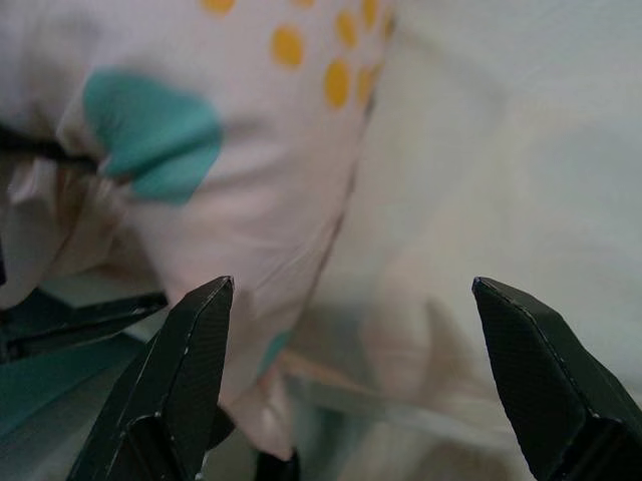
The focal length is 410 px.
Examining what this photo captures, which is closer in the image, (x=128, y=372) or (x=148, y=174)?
(x=128, y=372)

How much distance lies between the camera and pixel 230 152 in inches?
5.65

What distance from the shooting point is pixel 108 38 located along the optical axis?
11.9 cm

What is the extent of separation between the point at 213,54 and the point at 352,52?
0.274 feet

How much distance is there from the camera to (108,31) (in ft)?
0.39

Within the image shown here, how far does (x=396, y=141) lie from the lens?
21.0cm

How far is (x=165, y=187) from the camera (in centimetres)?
13.3

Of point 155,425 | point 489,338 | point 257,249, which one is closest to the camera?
point 155,425

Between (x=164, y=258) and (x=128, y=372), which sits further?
(x=164, y=258)

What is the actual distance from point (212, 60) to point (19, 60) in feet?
0.19

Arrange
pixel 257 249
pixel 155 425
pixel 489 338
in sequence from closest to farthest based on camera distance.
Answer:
pixel 155 425, pixel 489 338, pixel 257 249

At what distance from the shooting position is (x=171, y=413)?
0.232 feet

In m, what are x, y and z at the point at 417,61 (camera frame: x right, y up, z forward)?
(0.049, 0.090, 0.208)

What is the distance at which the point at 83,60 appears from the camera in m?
0.12

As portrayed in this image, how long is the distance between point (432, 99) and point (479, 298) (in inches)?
4.92

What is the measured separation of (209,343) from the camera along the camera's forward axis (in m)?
0.09

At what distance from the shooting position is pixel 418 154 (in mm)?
206

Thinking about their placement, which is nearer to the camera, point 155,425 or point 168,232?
point 155,425

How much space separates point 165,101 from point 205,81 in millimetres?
15

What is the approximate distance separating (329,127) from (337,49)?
0.04m

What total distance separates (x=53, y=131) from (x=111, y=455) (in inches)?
4.79

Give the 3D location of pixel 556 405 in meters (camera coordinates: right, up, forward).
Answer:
(0.044, -0.032, 0.076)

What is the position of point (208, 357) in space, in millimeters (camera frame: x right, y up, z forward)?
(-25, -27, 90)
